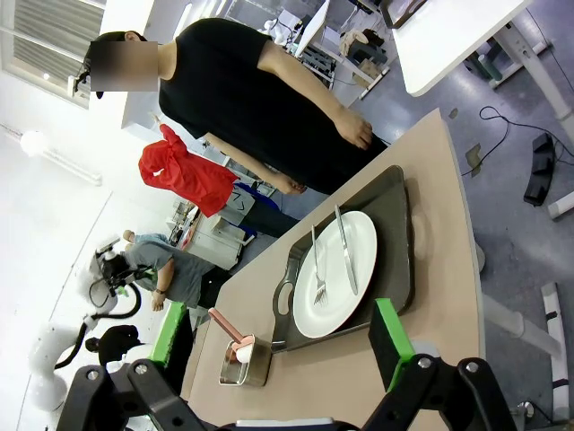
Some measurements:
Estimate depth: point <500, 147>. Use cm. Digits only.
137.7
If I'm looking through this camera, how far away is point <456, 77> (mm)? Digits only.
1923
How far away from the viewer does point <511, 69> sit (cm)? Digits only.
135.6
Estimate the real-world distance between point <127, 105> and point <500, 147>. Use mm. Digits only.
4323
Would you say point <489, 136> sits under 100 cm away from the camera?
nope
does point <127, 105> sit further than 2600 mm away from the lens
yep
